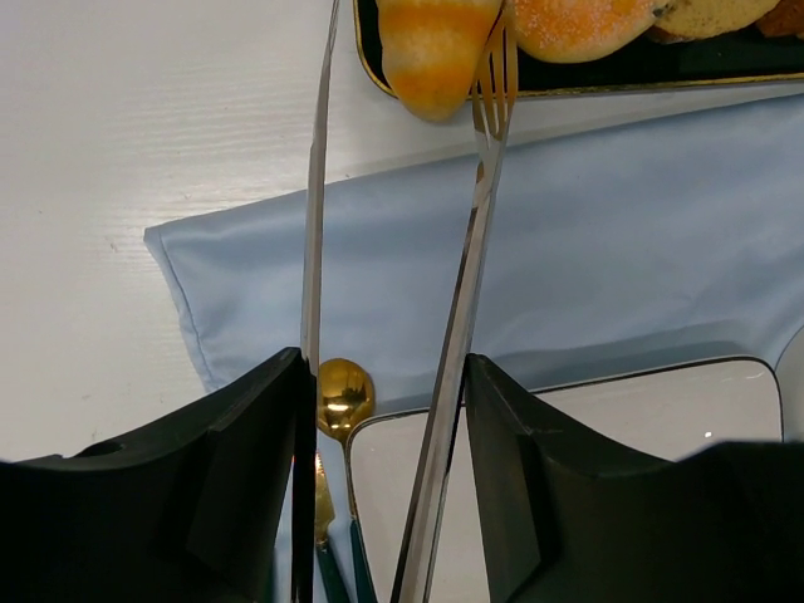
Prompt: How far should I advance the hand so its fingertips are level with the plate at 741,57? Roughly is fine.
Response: Estimated 19 centimeters.

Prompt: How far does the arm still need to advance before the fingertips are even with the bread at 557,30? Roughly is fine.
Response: Around 16 centimeters forward.

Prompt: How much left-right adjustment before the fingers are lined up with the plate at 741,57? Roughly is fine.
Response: 18 centimeters right, more or less.

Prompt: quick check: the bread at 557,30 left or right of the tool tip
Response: Right, judging by the image.

